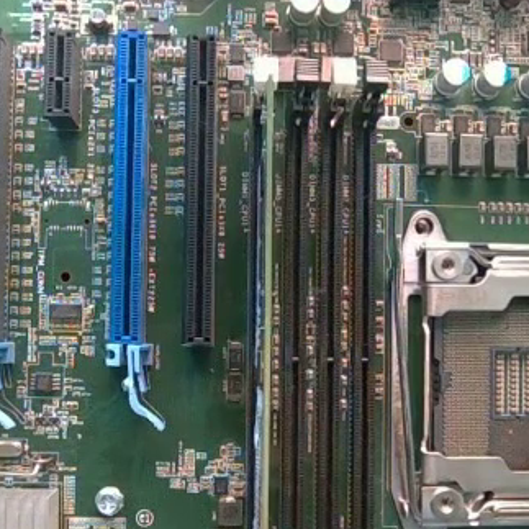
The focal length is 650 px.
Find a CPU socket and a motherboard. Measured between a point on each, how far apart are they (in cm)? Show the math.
CPU socket: pixel (519, 405), depth ≈ 19.6 cm
Motherboard: pixel (171, 254), depth ≈ 19.4 cm
Gap in the image plane ≈ 11.5 cm
Depth gap = 19.6 − 19.4 = 0.2 cm
Straight-line distance = √(gap in the image plane² + depth gap²) = √(11.5² + 0.2²) = 11.5 cm
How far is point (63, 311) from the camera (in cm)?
19.1
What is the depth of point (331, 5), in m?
0.191
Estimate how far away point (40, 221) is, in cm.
19.3
